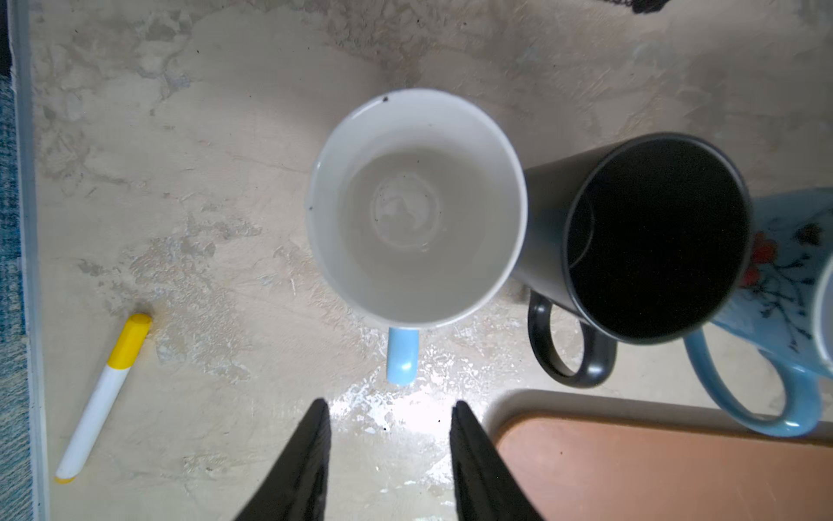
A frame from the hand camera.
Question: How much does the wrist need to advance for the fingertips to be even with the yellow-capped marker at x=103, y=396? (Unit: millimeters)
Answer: About 87 mm, forward only.

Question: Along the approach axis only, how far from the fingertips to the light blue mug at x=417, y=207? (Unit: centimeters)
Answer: Around 13.3 cm to go.

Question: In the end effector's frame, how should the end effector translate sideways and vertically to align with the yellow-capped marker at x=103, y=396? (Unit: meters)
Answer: Move the gripper 0.215 m left and 0.097 m down.

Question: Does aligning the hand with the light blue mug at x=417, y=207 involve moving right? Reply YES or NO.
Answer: YES.

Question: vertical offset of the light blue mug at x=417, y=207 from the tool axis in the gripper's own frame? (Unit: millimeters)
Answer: The TCP, moving up or down in the tool frame to center on the light blue mug at x=417, y=207, needs to go 22 mm up.

